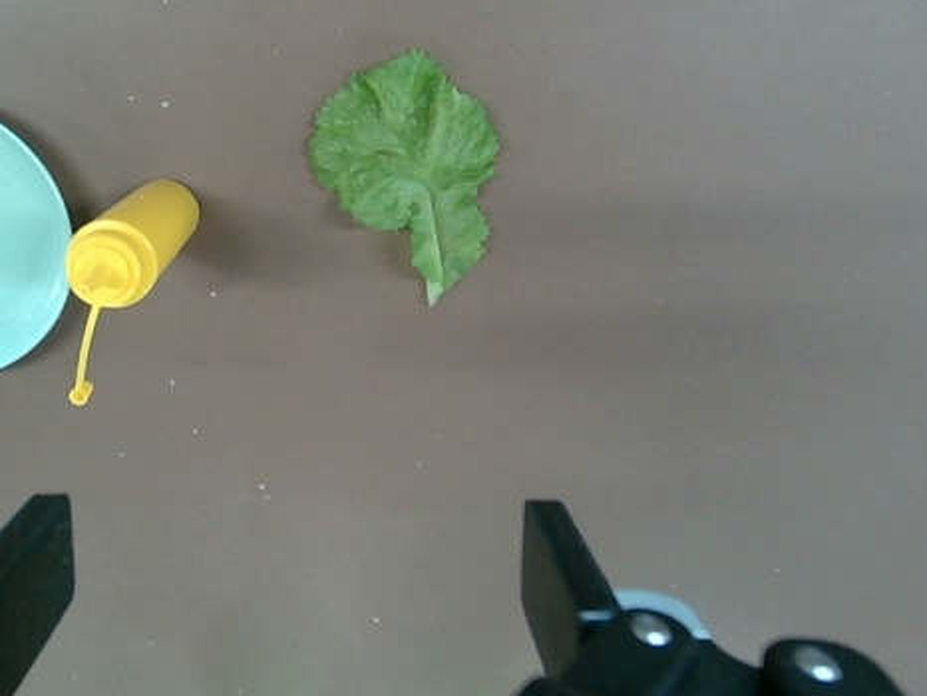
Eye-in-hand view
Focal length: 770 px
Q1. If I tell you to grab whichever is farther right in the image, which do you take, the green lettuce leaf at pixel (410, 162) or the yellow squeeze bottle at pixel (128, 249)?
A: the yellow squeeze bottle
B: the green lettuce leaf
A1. B: the green lettuce leaf

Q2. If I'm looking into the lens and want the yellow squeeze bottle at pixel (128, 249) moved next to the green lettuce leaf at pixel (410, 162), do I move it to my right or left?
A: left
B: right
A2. A: left

